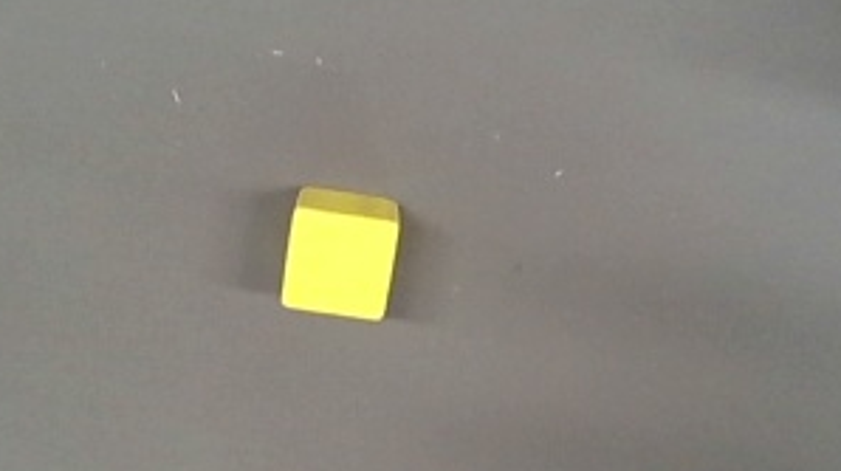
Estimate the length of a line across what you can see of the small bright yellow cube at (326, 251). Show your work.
Physical size ≈ 5.0 cm
Opposite edges: (287, 245), (393, 262)
Size in pixels = √((393 − 287)² + (262 − 245)²) = 107 px
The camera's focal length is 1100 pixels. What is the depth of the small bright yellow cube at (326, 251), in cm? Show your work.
Distance from the camera = focal length × physical size ÷ size in pixels = 1100 × 5.0 ÷ 107 = 51.4 cm
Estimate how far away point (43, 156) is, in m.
0.54
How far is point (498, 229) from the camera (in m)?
0.56
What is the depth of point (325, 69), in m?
0.53
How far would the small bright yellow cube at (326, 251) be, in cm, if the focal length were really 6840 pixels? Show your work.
Distance from the camera = focal length × physical size ÷ size in pixels = 6840 × 5.0 ÷ 107 = 319.6 cm
